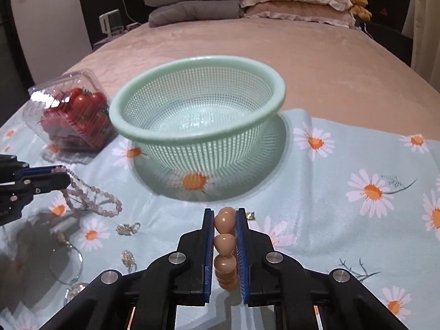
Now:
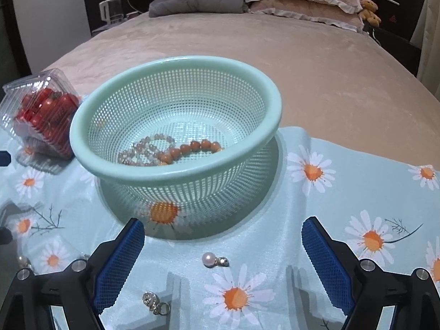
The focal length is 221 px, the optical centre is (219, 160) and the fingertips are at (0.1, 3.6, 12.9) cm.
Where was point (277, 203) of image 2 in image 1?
[289, 166]
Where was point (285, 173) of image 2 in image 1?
[293, 143]
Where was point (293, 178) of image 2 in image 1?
[300, 147]
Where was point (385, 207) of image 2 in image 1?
[381, 167]
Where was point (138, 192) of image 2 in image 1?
[172, 162]
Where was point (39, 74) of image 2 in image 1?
[71, 74]
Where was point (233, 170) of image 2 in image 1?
[252, 133]
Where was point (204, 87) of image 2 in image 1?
[216, 82]
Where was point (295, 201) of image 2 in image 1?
[304, 164]
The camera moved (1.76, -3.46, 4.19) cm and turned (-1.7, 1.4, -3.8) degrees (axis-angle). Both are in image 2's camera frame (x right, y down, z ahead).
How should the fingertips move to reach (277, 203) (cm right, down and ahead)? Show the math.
Match in image 1: (289, 166)
Lens distortion: small
Without the rotation = (289, 166) rotated by (1.7, -1.4, 3.8) degrees = (283, 164)
Parallax in y = 164 - 203 = -39 px
Pixels from centre = 164 - 160 = 4 px
Depth = (focal length * move down - pixels from centre * move ahead) / parallax = (221 * (-3.46) - 4 * 4.19) / (-39) = (-764.66 - 16.76) / (-39) = -781.42 / (-39) = 20.0 cm
Right of the camera ~ 5.4 cm
Down from the camera ~ 4.0 cm
From the fingertips = (right, down, depth) - fingertips = (5.4, 4.0, 20.0) - (0.1, 3.6, 12.9) = (5.3, 0.4, 7.1) cm
Would the fingertips close on that exact spot? no
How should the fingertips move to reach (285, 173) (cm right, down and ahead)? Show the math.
Match in image 1: (293, 143)
Lens distortion: small
Without the rotation = (293, 143) rotated by (1.7, -1.4, 3.8) degrees = (288, 141)
Parallax in y = 141 - 173 = -32 px
Pixels from centre = 141 - 160 = -19 px
Depth = (focal length * move down - pixels from centre * move ahead) / parallax = (221 * (-3.46) - (-19) * 4.19) / (-32) = (-764.66 - (-79.61)) / (-32) = -685.05 / (-32) = 21.4 cm
Right of the camera = (x - centre x) * depth / focal length = (285 - 219) * 21.4 / 221 = 6.4 cm
Down from the camera = (y - centre y) * depth / focal length = (173 - 160) * 21.4 / 221 = 1.3 cm
From the fingertips = (right, down, depth) - fingertips = (6.4, 1.3, 21.4) - (0.1, 3.6, 12.9) = (6.3, -2.3, 8.5) cm
Would the fingertips close on that exact spot? no
